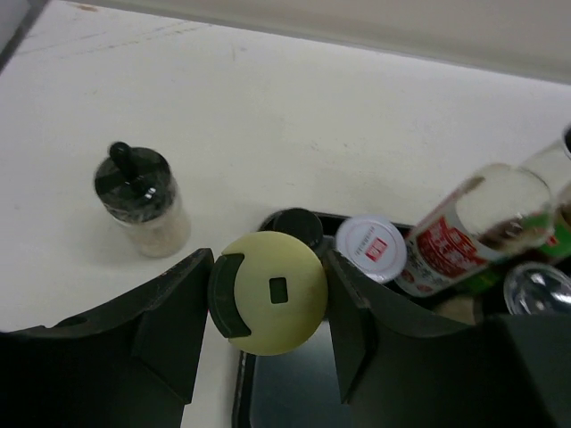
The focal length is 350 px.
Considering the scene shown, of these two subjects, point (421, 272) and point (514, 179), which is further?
point (421, 272)

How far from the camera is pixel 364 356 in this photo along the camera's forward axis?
79 millimetres

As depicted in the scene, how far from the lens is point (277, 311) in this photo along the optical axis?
129 millimetres

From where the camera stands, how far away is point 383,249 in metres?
0.29

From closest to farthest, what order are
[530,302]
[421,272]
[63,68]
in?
[530,302] < [421,272] < [63,68]

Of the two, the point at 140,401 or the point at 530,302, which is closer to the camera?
the point at 140,401

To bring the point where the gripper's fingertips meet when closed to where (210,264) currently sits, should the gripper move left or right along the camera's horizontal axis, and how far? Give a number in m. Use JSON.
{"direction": "left", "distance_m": 0.024}

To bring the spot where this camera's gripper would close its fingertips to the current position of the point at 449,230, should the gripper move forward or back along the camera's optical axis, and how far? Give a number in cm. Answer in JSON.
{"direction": "forward", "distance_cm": 10.9}

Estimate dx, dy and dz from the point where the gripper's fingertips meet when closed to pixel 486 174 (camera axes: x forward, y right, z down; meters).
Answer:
(0.090, 0.149, -0.048)

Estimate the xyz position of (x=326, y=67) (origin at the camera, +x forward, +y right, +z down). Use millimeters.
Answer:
(523, 71, -229)

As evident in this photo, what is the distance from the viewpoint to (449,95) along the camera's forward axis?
0.52m

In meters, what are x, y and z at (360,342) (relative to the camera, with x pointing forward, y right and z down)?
(0.082, 0.019, 0.029)

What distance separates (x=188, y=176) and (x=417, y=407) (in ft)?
1.28

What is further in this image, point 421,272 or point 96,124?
point 96,124

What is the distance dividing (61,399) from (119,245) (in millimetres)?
341

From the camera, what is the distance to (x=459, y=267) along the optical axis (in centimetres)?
27.2

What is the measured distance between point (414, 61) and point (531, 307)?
17.29 inches

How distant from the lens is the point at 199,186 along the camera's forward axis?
0.41m

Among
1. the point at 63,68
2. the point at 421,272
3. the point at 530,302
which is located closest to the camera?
the point at 530,302

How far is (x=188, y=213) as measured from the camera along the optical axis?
393mm

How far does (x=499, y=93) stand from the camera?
0.54 meters

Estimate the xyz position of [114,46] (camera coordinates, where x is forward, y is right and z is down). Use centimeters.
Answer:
(49.8, -23.8, -24.9)

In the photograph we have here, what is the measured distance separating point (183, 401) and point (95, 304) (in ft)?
0.91

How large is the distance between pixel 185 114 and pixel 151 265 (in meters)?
0.21

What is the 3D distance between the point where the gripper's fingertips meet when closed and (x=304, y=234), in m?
0.13

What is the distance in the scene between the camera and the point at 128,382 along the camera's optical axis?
71 mm

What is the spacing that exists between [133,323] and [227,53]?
1.694 feet
